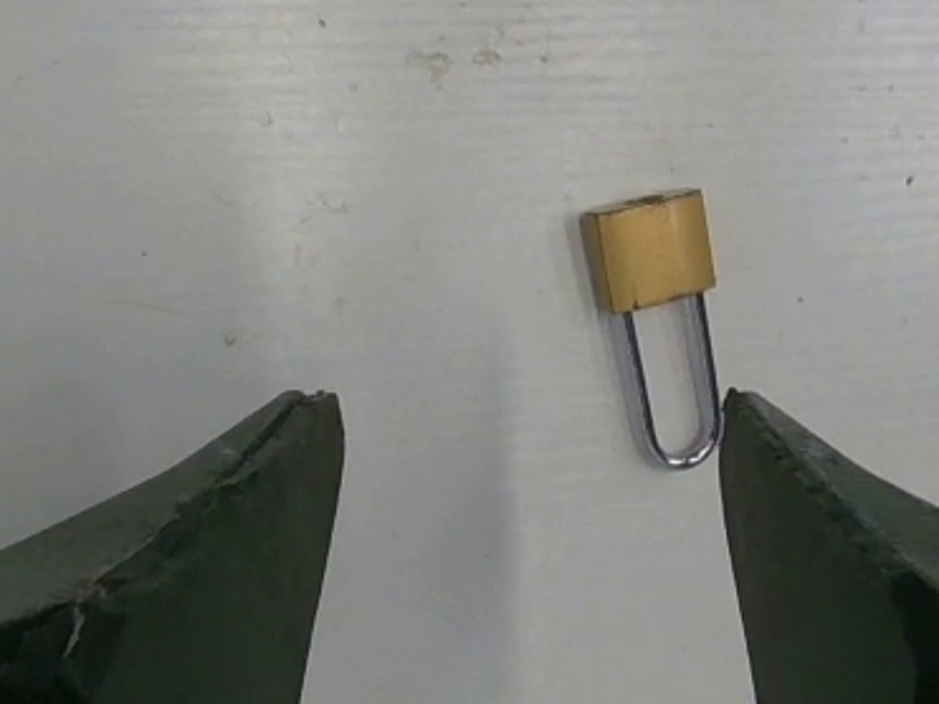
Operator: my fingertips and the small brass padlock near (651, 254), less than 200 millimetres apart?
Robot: yes
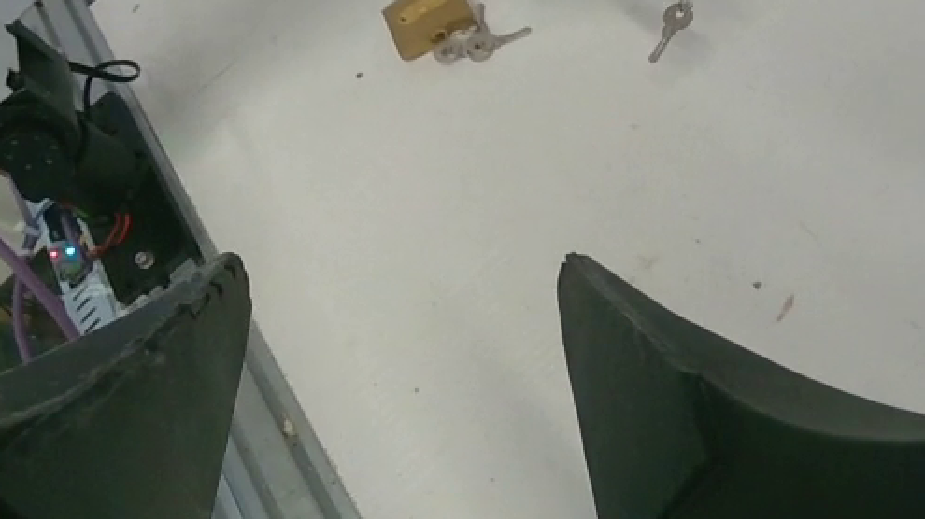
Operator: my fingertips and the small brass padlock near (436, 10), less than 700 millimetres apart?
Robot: yes
